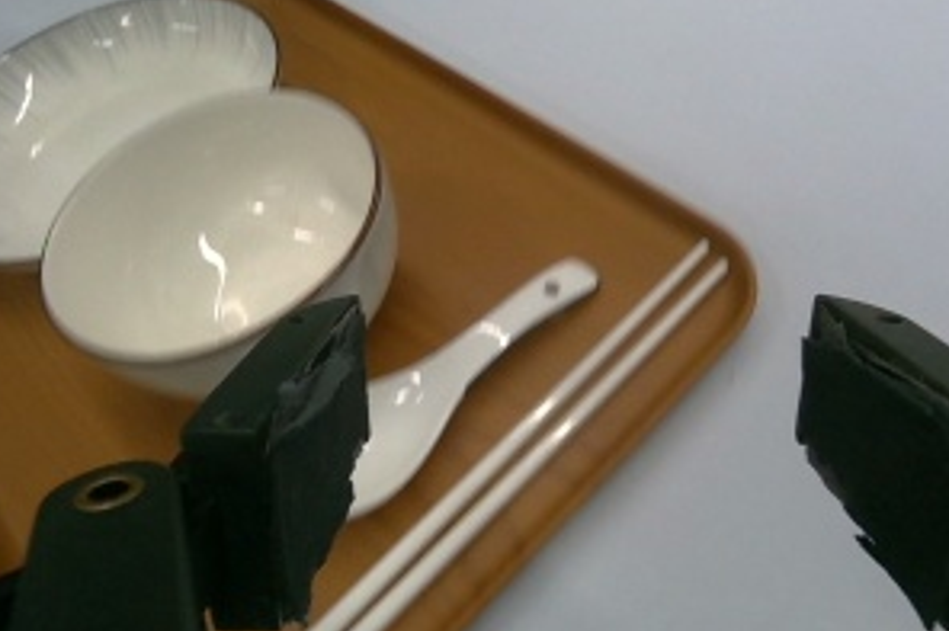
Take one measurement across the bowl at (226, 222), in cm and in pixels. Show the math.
Actual span ≈ 11.0 cm
Edge pixels: (51, 319), (379, 165)
Span in the image = √((379 − 51)² + (319 − 165)²) = 362 px
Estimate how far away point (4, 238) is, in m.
0.311
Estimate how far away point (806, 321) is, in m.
0.251
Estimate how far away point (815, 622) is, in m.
0.195
